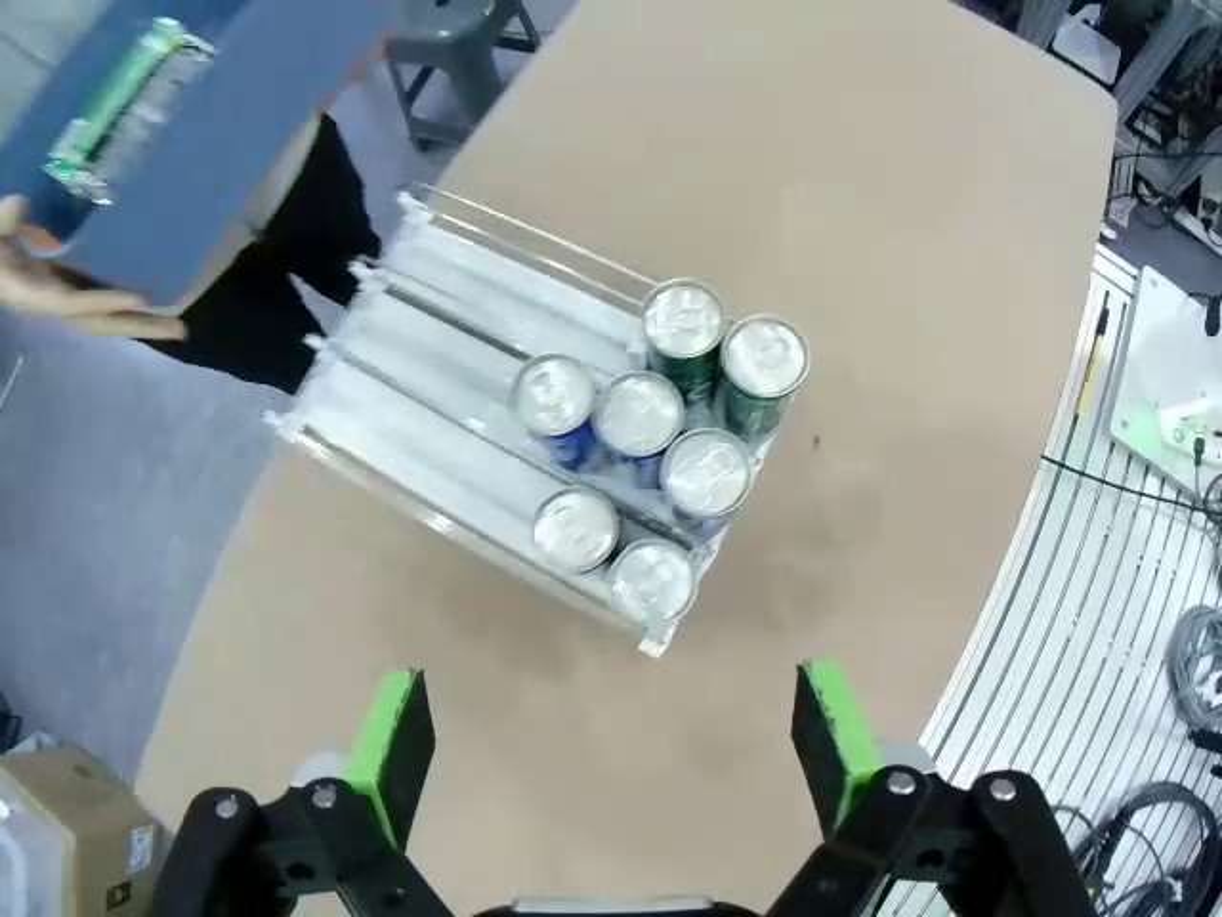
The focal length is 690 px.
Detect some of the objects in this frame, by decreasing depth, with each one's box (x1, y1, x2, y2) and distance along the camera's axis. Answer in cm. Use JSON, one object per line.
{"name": "gray plastic stool", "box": [386, 0, 540, 151], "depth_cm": 119.8}
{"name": "white plastic board", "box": [277, 197, 724, 655], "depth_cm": 55.6}
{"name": "silver soda can", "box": [533, 487, 621, 573], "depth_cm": 40.6}
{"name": "silver soda can", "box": [512, 353, 596, 470], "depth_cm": 40.6}
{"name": "silver soda can", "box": [642, 279, 726, 403], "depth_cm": 40.6}
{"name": "silver soda can", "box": [594, 371, 685, 489], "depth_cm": 39.7}
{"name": "silver soda can", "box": [607, 539, 697, 627], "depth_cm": 39.6}
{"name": "silver soda can", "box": [718, 315, 810, 441], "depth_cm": 39.6}
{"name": "silver soda can", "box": [661, 428, 752, 537], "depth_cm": 38.8}

